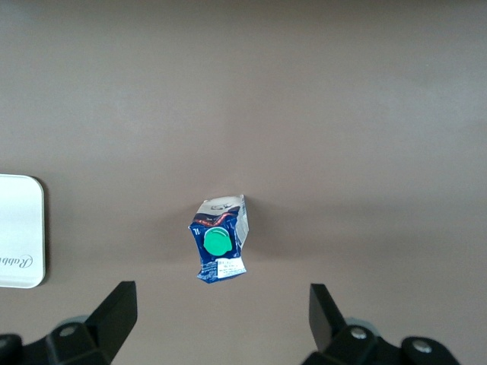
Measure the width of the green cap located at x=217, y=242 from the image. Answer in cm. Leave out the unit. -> 3
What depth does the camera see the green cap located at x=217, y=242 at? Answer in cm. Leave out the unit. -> 35
